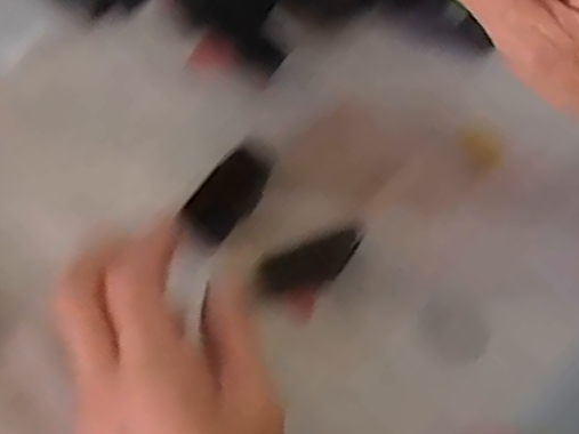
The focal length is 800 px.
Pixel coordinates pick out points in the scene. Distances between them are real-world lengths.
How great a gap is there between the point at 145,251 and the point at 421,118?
0.151 meters

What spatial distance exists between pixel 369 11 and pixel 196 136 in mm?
103

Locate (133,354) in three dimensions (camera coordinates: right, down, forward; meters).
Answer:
(-0.057, 0.050, 0.291)

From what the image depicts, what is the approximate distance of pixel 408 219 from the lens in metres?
0.368

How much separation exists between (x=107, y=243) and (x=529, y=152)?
0.645ft

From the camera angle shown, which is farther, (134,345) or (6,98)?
(6,98)

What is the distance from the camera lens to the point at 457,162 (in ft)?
1.228

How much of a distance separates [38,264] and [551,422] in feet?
0.792

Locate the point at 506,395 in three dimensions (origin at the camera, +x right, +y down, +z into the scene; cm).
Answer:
(9.6, 7.9, 35.4)

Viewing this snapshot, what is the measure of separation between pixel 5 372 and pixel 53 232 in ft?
0.218

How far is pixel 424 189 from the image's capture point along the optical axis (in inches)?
14.63

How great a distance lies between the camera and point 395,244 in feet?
1.202

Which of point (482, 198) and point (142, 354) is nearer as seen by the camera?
point (142, 354)

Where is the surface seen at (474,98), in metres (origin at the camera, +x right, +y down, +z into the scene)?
(0.087, -0.056, 0.379)

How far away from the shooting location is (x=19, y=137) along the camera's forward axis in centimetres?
38.3

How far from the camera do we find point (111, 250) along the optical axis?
0.986 ft

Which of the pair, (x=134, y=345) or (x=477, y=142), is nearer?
(x=134, y=345)

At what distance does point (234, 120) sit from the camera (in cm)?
39.2

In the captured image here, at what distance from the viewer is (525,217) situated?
0.368 metres

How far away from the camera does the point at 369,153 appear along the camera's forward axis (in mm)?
379

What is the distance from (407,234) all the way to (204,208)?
0.305ft
